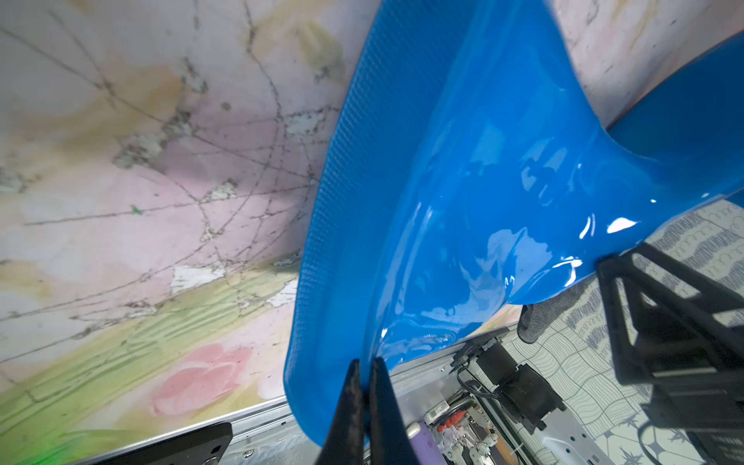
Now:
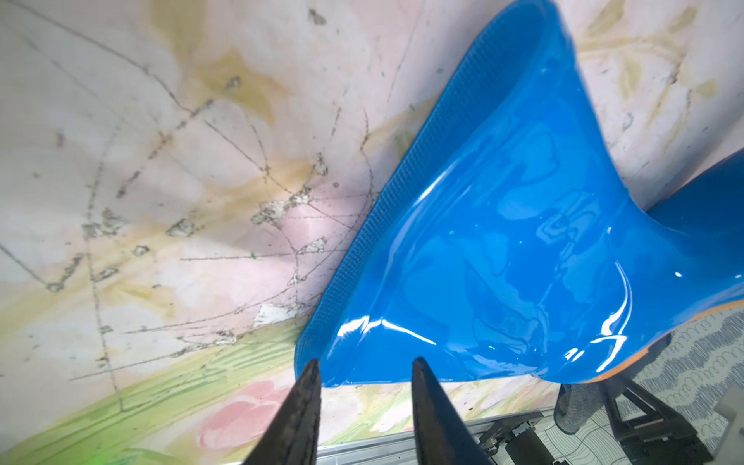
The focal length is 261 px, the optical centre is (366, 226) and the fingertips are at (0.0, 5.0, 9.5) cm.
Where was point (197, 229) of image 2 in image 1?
[31, 182]
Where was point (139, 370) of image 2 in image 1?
[34, 358]
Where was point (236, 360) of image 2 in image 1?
[166, 330]
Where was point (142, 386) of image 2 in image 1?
[49, 374]
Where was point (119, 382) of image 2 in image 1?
[14, 375]
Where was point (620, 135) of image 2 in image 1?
[583, 30]
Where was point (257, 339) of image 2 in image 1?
[183, 305]
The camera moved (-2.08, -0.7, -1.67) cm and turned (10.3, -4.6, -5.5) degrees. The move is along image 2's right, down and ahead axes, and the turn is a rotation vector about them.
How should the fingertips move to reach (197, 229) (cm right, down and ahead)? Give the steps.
Same point in image 1: (31, 182)
Lens distortion: small
Corrected for the turn = (31, 182) rotated by (-10.3, 4.6, 5.5) degrees = (91, 204)
Parallax in x = 91 - 197 = -106 px
Pixels from centre = 91 - 366 = -275 px
Depth = (focal length · move right - pixels from centre · move ahead) / parallax = (261 · (-2.08) - (-275) · (-1.67)) / (-106) = (-542.88 - 459.25) / (-106) = -1002.13 / (-106) = 9.5 cm
Right of the camera = (x - centre x) · depth / focal length = (197 - 366) · 9.5 / 261 = -6.2 cm
Down from the camera = (y - centre y) · depth / focal length = (229 - 226) · 9.5 / 261 = 0.1 cm
Offset = (right, down, depth) - fingertips = (-6.2, 0.1, 9.5) - (0.0, 5.0, 9.5) = (-6.2, -4.9, 0.0) cm
Between the fingers? no
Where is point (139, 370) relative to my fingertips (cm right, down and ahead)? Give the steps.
Same point in image 1: (34, 358)
Lens distortion: small
Corrected for the turn = (34, 358) rotated by (-10.3, 4.6, 5.5) degrees = (43, 373)
Parallax in x = 43 - 139 = -96 px
Pixels from centre = 43 - 366 = -323 px
Depth = (focal length · move right - pixels from centre · move ahead) / parallax = (261 · (-2.08) - (-323) · (-1.67)) / (-96) = (-542.88 - 539.41) / (-96) = -1082.29 / (-96) = 11.3 cm
Right of the camera ≈ -9.9 cm
Down from the camera ≈ 5.9 cm
Offset = (right, down, depth) - fingertips = (-9.9, 5.9, 11.3) - (0.0, 5.0, 9.5) = (-9.9, 0.9, 1.8) cm
Between the fingers? no
